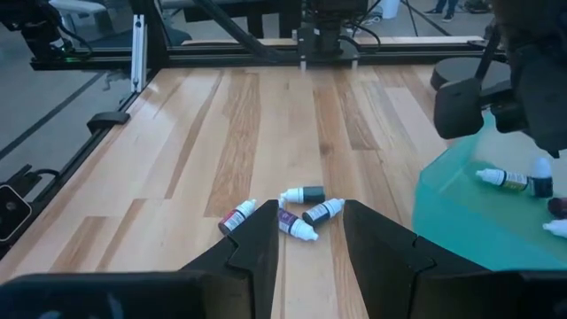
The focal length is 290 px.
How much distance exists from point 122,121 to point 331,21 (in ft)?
1.39

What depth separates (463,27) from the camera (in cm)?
330.8

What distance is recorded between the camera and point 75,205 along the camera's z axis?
1.070ft

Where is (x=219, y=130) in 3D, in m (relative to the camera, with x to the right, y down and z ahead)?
(-0.098, -0.046, 0.435)

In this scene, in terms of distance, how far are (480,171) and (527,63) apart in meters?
0.17

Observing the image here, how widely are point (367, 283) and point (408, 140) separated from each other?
0.36 meters

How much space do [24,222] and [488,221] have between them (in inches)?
17.06

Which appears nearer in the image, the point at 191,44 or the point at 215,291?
the point at 215,291

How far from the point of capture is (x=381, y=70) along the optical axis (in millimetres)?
588

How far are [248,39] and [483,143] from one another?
1.501 feet

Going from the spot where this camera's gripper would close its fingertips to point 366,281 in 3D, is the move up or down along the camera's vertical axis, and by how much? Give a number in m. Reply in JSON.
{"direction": "down", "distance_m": 0.017}

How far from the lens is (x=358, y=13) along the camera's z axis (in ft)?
1.80

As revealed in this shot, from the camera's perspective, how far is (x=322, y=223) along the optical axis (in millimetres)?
300

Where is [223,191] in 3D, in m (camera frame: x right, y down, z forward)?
(-0.071, 0.036, 0.337)

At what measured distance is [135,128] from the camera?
44.5 cm

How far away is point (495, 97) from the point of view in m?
0.25

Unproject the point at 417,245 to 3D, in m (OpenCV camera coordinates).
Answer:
(0.032, 0.020, 0.069)

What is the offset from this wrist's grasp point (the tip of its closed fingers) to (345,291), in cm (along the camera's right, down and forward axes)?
(4.2, 9.3, 13.7)

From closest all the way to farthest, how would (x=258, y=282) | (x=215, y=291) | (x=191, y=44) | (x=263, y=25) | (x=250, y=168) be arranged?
(x=215, y=291), (x=258, y=282), (x=250, y=168), (x=191, y=44), (x=263, y=25)

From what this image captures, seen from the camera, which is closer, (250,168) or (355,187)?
(355,187)

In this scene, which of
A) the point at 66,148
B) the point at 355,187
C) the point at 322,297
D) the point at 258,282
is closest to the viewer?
the point at 258,282

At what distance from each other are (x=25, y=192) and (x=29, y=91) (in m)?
2.82

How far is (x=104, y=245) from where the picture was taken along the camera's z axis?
0.28 meters

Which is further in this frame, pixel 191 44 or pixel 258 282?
pixel 191 44

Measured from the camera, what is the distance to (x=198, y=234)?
0.29 m

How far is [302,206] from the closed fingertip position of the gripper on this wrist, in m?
0.21

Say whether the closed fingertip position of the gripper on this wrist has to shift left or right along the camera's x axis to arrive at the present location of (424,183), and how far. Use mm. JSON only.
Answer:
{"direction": "right", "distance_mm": 112}
